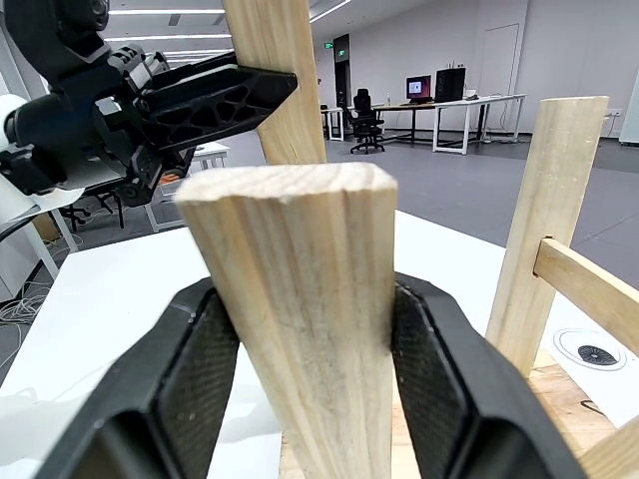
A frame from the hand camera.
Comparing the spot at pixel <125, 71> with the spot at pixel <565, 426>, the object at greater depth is the spot at pixel <565, 426>.
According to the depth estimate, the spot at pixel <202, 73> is 6 inches from the camera.
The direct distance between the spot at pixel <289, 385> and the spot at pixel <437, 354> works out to 2 inches.
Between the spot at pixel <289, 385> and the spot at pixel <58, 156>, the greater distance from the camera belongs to the spot at pixel <58, 156>.
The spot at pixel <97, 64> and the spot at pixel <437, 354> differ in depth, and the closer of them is the spot at pixel <437, 354>.
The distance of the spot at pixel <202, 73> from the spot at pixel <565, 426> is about 13 inches.
